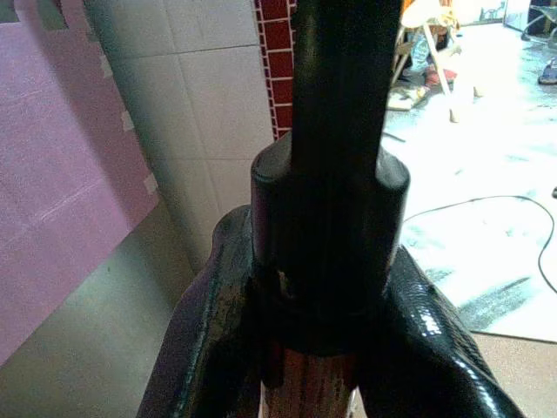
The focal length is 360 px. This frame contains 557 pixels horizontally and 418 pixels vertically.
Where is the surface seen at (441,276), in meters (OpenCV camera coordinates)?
(0.491, 0.211, 1.070)

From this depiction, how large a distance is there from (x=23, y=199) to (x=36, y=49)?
0.731 ft

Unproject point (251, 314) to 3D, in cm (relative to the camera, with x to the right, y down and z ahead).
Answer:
(-0.5, 1.9, 6.1)

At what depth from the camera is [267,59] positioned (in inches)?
26.51

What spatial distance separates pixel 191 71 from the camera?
0.737 metres

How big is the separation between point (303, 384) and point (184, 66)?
0.767m

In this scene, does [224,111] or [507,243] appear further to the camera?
[507,243]

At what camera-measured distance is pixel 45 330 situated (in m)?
0.528

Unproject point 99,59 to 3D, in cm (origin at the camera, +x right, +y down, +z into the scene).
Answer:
(-32.3, -26.5, 63.6)

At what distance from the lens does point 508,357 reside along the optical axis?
84.8cm

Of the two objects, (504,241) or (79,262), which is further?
(504,241)

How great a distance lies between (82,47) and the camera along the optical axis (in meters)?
0.599

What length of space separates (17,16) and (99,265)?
15.48 inches

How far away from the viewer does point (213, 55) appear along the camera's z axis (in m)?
0.703

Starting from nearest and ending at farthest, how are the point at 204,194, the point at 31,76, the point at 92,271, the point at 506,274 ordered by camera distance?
the point at 31,76 < the point at 92,271 < the point at 204,194 < the point at 506,274

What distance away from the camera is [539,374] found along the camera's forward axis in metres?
0.811

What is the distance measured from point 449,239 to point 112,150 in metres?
1.062

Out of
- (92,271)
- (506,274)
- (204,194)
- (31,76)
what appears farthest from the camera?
(506,274)

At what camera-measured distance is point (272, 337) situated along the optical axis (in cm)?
6.5

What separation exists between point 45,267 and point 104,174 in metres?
0.191

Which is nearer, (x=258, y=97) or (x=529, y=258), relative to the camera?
(x=258, y=97)

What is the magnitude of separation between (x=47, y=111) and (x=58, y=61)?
0.086 meters

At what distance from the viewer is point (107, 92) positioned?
65.3cm
